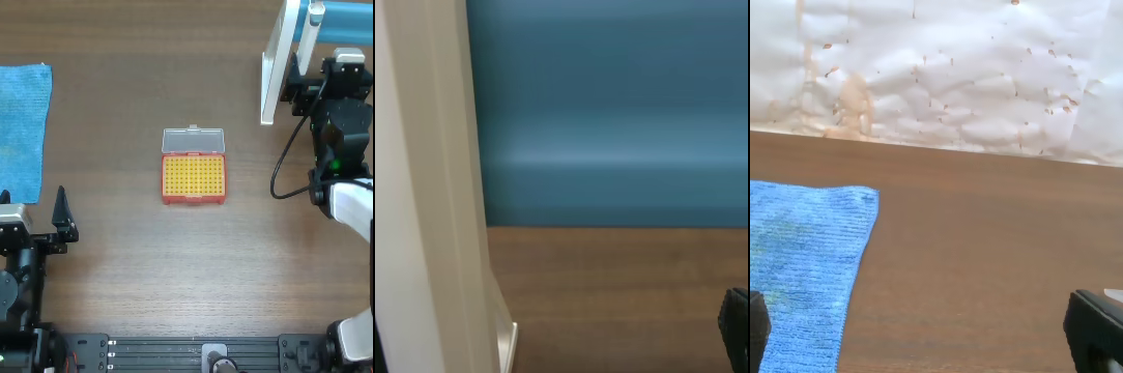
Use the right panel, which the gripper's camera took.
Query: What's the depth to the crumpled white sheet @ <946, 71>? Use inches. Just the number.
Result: 22.5
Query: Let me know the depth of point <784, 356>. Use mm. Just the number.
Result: 245
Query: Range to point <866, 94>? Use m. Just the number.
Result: 0.582
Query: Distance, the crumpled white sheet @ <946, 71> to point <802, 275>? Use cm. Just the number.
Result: 40.5
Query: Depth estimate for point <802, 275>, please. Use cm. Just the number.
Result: 31.6
